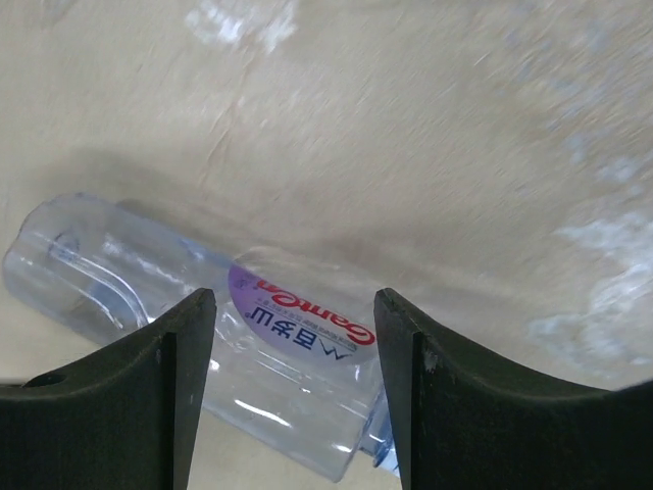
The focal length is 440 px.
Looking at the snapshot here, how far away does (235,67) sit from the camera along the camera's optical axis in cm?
16.6

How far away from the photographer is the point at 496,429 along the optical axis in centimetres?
6.0

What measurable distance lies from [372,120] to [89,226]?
0.151 m

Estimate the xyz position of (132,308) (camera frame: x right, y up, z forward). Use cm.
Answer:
(-10.0, -3.3, 21.9)

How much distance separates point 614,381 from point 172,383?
5.97 inches

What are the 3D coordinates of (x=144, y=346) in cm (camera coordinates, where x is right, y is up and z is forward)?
(-3.9, -2.1, 9.0)

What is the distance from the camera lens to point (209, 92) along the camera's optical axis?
6.79 inches

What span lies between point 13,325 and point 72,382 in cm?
25.2

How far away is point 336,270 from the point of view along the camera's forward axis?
0.180 m

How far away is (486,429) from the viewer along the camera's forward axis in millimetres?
63

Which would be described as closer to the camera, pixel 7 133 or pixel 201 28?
pixel 201 28

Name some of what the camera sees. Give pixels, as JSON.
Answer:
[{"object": "bottle", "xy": [266, 342]}]

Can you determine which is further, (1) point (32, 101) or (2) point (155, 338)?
(1) point (32, 101)

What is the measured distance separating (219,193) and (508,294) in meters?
0.120

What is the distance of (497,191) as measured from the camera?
5.98 inches

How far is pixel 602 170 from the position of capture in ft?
0.461

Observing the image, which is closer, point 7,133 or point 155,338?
point 155,338

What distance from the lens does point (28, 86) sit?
20.0 centimetres
